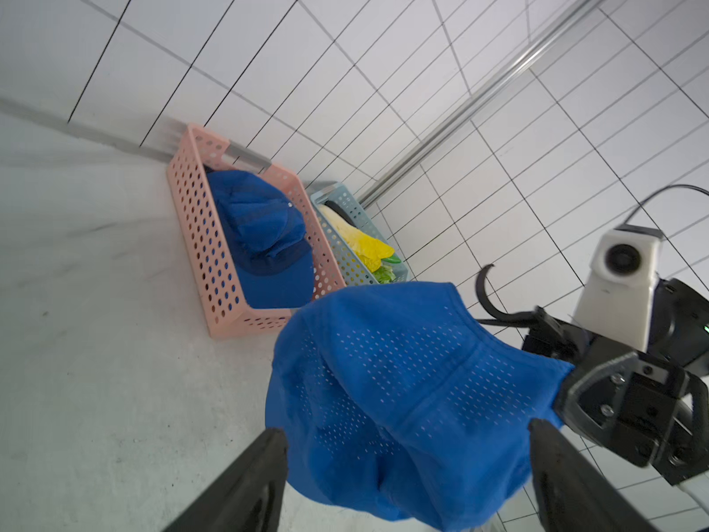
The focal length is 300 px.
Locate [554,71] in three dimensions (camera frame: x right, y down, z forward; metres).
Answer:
(0.456, -0.416, 0.626)

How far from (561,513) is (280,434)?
79mm

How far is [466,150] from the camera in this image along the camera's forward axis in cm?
73.1

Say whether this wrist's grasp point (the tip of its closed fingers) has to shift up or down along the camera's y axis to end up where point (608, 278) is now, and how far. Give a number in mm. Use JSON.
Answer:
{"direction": "up", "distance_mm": 43}

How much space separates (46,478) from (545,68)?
0.96 metres

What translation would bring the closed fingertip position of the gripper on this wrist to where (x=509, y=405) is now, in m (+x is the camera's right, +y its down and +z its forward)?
(0.059, 0.010, 0.035)

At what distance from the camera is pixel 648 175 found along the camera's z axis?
1.704 ft

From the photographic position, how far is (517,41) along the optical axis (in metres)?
0.63

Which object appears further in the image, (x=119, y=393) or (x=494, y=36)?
(x=494, y=36)

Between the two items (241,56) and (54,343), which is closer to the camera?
(54,343)

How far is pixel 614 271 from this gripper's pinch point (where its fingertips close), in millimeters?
192

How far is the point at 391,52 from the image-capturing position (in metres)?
0.54

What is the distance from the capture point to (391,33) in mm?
507

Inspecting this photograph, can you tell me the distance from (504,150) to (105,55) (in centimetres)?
71.0

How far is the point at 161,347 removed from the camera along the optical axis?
1.171 feet

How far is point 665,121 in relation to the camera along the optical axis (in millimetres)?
508

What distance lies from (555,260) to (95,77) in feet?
2.63

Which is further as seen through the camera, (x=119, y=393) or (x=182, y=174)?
(x=182, y=174)

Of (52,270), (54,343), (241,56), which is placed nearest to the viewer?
(54,343)

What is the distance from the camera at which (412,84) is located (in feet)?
2.02

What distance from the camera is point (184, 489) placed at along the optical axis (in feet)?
1.00

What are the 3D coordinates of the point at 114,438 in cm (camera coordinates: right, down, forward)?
(-20.6, 14.1, 29.1)

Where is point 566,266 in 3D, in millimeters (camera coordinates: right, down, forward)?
(462, 0, 592)

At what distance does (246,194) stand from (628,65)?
787mm

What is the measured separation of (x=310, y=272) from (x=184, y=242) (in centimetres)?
18.3

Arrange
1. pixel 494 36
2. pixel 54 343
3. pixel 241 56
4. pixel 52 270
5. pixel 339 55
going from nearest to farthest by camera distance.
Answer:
pixel 54 343
pixel 52 270
pixel 241 56
pixel 339 55
pixel 494 36

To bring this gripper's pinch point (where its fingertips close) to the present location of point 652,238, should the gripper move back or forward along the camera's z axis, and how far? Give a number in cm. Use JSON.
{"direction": "forward", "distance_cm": 7.3}
